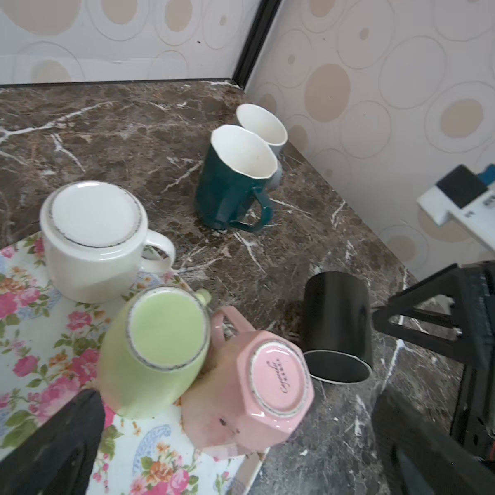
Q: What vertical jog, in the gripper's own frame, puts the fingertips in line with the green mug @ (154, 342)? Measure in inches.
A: It's 1.8 inches down.
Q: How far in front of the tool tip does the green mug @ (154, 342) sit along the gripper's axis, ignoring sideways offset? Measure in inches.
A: Close to 2.8 inches.
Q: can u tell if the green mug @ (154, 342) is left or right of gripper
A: Confirmed: left.
